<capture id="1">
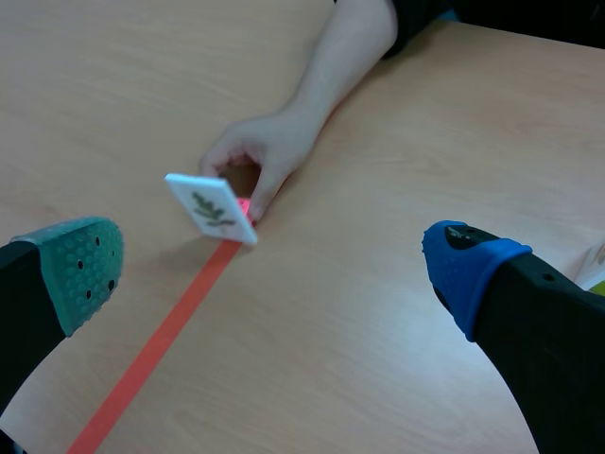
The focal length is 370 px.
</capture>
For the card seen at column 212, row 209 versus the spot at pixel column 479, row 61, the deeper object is the spot at pixel column 479, row 61.
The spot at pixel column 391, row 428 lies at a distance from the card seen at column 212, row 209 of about 24.4 cm.
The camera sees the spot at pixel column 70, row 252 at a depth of 10.1 cm.
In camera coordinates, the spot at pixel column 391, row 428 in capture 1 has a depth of 30.0 cm.
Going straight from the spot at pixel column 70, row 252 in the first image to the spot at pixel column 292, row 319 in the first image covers 26.5 cm.
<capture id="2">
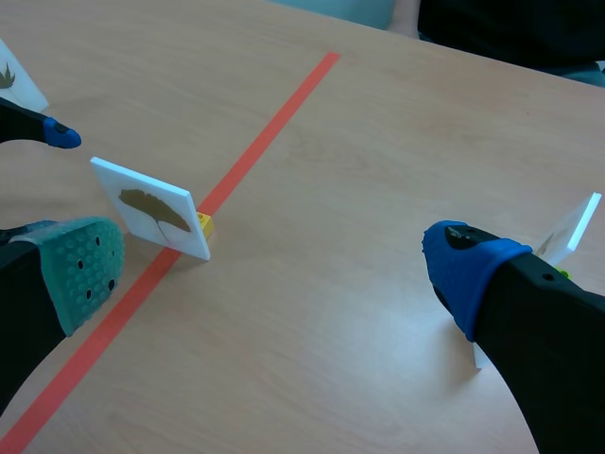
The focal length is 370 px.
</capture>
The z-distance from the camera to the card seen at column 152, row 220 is 34.5 cm.
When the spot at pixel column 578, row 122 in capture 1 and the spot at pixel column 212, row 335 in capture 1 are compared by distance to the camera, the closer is the spot at pixel column 212, row 335 in capture 1.
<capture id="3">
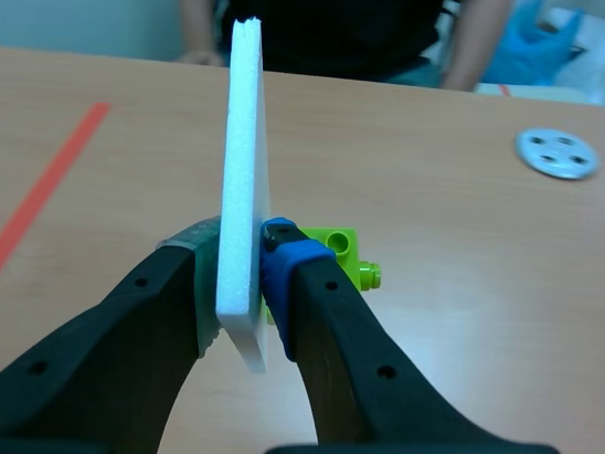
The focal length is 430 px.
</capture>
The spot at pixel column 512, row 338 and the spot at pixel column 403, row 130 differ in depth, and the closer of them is the spot at pixel column 512, row 338.
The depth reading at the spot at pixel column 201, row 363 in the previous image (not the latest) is 32.3 cm.
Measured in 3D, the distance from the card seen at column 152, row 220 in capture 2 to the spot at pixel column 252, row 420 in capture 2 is 19.7 cm.
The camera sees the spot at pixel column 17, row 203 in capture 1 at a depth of 43.5 cm.
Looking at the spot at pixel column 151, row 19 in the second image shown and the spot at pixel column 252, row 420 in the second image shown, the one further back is the spot at pixel column 151, row 19 in the second image shown.
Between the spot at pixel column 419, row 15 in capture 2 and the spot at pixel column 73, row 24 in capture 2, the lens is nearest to the spot at pixel column 73, row 24 in capture 2.
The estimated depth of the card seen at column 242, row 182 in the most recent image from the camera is 10.1 cm.
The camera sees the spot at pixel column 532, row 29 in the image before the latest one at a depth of 66.3 cm.
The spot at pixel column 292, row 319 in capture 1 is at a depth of 34.8 cm.
